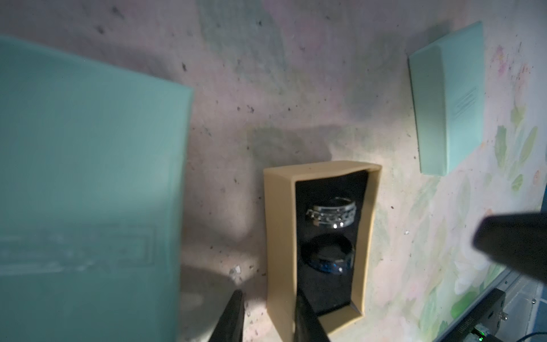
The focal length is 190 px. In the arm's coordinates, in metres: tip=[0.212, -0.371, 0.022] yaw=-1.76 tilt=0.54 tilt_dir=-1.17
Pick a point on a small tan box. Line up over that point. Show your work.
Small tan box: pixel (280, 236)
Going straight down, the gripper lands at: (267, 291)
Gap right in the image ~ 0.003 m
Gap up in the image ~ 0.029 m
Image right, in the arm's axes = (cos(yaw), sin(yaw)) = (cos(-1.76), sin(-1.76)) = (-0.188, -0.982)
Image up, in the arm's axes = (-sin(yaw), cos(yaw)) = (0.982, -0.188)
Move = gap right * image right + gap up * image up = 0.003 * (-0.188, -0.982) + 0.029 * (0.982, -0.188) = (0.028, -0.008) m
Goal = tip + move = (0.212, -0.371) + (0.028, -0.008) = (0.240, -0.379) m
Distance to move = sqrt(0.028**2 + (-0.008)**2) = 0.029 m
Lined up before the move (within 0.02 m)? 0.029 >= 0.02, so no
